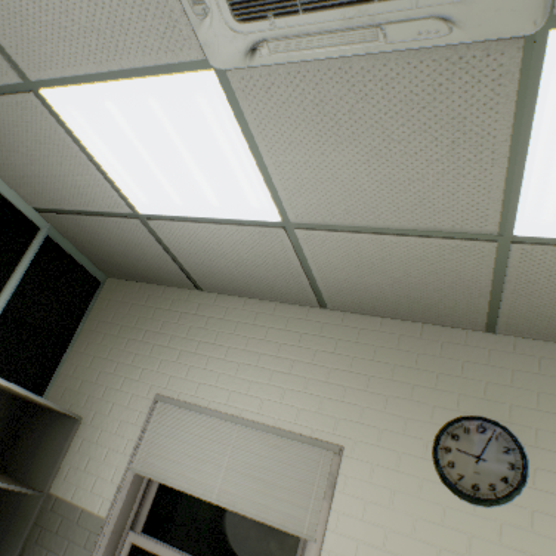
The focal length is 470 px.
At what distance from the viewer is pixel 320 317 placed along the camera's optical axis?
3329 mm

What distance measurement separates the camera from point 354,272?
2769mm

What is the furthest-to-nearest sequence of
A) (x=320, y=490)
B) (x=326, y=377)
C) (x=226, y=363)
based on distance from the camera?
(x=226, y=363)
(x=326, y=377)
(x=320, y=490)

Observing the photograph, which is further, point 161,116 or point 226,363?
point 226,363

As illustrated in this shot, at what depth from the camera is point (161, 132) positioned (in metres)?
2.12

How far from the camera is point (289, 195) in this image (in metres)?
2.29

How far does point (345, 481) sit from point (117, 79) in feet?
7.87

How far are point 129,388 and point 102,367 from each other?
335 mm

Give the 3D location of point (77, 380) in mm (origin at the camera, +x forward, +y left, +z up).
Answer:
(3614, 1596, -811)

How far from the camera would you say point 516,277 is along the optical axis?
238 centimetres

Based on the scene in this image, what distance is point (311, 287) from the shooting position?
3.09m

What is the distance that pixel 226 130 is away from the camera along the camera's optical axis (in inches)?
78.8

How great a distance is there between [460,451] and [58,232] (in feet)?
10.1

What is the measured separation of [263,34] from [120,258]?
250 cm

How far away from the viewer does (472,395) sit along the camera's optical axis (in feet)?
9.26

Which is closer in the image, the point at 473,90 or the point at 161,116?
the point at 473,90

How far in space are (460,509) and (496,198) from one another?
1611mm

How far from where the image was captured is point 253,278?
322 cm

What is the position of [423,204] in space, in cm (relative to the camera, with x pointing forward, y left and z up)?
(209, -61, 32)

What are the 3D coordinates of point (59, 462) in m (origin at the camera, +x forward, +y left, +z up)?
(3.07, 1.47, -1.23)

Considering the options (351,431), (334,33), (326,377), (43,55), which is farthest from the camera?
(326,377)

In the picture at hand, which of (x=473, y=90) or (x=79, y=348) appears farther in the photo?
(x=79, y=348)

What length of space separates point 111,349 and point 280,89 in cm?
268
